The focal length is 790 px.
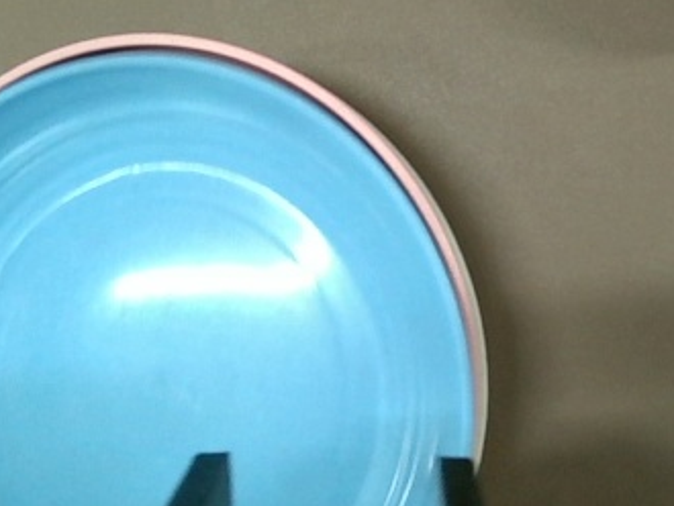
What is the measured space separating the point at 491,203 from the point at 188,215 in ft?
0.31

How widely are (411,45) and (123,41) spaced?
0.09 m

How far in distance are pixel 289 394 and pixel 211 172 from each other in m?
0.07

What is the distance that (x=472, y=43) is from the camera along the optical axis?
0.779 ft

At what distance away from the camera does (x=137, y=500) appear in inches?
10.36

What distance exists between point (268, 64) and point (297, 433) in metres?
0.11

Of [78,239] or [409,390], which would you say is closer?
[409,390]

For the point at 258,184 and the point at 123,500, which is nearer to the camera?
the point at 258,184

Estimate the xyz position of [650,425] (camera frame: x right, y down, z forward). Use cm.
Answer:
(9.2, 5.1, 22.9)

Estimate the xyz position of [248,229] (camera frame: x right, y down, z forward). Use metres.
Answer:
(-0.027, -0.008, 0.247)

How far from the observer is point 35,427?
0.887ft

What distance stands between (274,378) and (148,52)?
10.5cm

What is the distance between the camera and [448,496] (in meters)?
0.14

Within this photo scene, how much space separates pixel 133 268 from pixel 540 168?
0.13m

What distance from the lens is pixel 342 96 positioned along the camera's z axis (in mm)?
252

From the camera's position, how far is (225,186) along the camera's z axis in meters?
0.25

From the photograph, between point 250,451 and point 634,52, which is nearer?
point 634,52

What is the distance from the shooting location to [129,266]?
0.26 meters

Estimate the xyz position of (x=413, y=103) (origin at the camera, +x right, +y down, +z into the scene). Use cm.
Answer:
(2.4, -4.7, 24.5)

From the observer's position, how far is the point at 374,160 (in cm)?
21.7

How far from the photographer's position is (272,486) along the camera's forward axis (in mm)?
249
